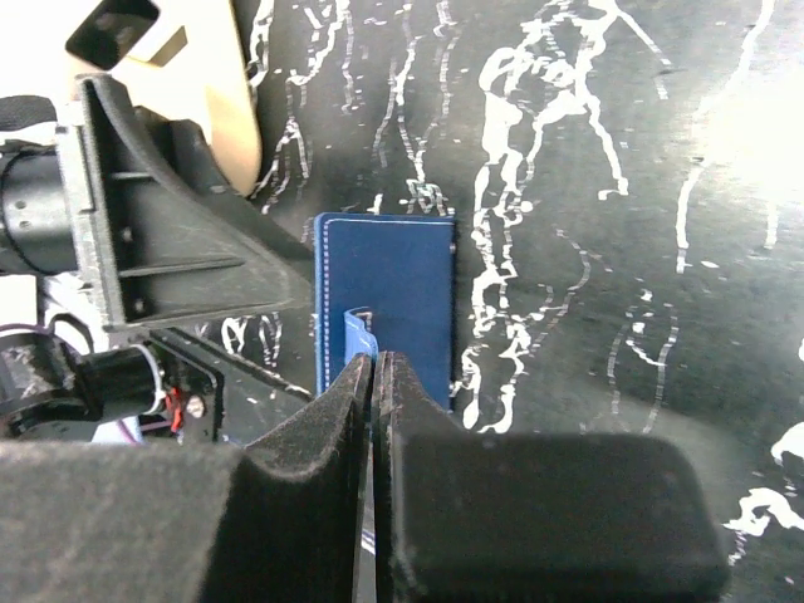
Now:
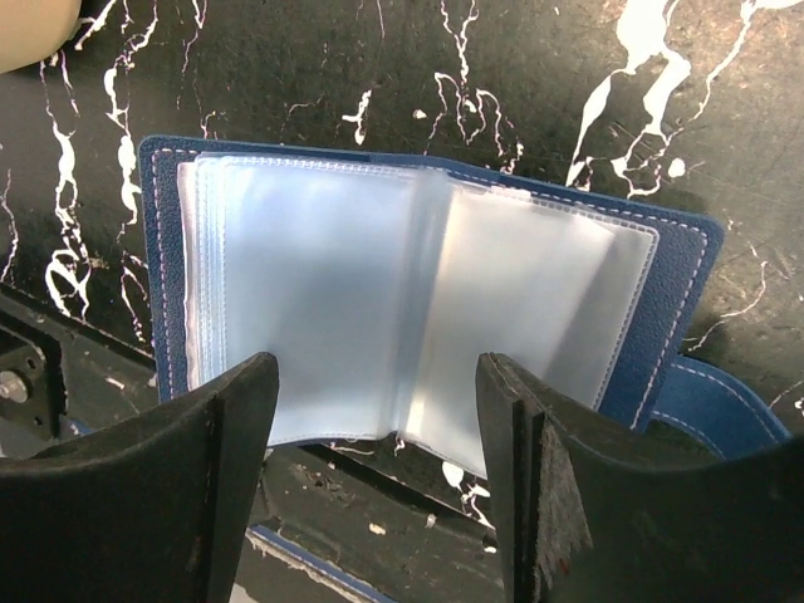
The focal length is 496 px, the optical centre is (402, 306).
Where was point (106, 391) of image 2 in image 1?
[246, 408]
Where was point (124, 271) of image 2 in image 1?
[262, 318]
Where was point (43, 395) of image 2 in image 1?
[211, 413]
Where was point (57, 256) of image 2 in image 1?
[230, 315]
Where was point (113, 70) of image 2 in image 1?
[267, 205]
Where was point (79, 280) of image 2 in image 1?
[240, 328]
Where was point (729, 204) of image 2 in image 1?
[556, 220]
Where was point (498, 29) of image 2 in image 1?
[433, 154]
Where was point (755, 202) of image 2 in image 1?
[569, 217]
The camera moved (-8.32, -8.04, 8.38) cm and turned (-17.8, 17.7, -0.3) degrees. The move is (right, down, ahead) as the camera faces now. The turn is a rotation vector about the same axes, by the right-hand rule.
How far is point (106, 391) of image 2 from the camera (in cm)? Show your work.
Same point in image 1: (246, 408)
Lens distortion: small
Without the rotation = (246, 408) rotated by (17.8, -17.7, 0.3) degrees = (56, 253)
Shift in y = 253 - 391 = -138 px
Pixels from centre = 253 - 306 = -53 px
Depth = (focal length * move down - pixels from centre * move ahead) / shift = (496 * (-8.04) - (-53) * 8.38) / (-138) = (-3987.84 - (-444.14)) / (-138) = -3543.7 / (-138) = 25.7 cm
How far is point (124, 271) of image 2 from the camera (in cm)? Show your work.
Same point in image 1: (262, 318)
Lens distortion: small
Without the rotation = (262, 318) rotated by (17.8, -17.7, 0.3) degrees = (61, 146)
Shift in y = 146 - 271 = -125 px
Pixels from centre = 146 - 306 = -160 px
Depth = (focal length * move down - pixels from centre * move ahead) / shift = (496 * (-8.04) - (-160) * 8.38) / (-125) = (-3987.84 - (-1340.8)) / (-125) = -2647.04 / (-125) = 21.2 cm
